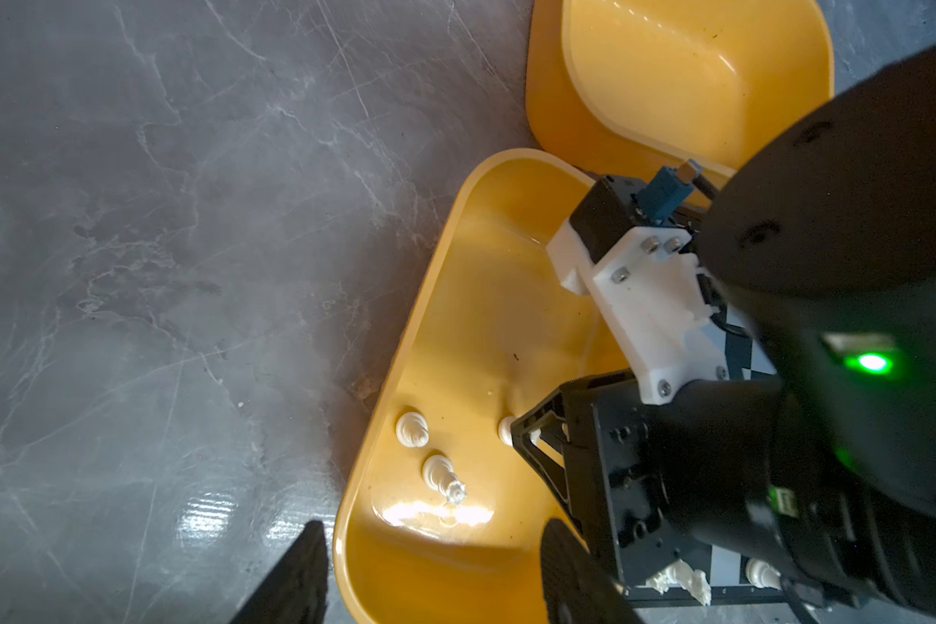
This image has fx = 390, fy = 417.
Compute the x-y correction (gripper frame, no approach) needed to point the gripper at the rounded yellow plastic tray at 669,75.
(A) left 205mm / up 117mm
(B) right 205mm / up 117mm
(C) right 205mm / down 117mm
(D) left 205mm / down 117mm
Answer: B
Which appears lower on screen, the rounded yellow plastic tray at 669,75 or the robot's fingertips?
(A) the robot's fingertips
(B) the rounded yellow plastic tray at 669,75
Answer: A
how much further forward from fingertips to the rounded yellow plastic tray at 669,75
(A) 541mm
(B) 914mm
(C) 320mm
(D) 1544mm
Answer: C
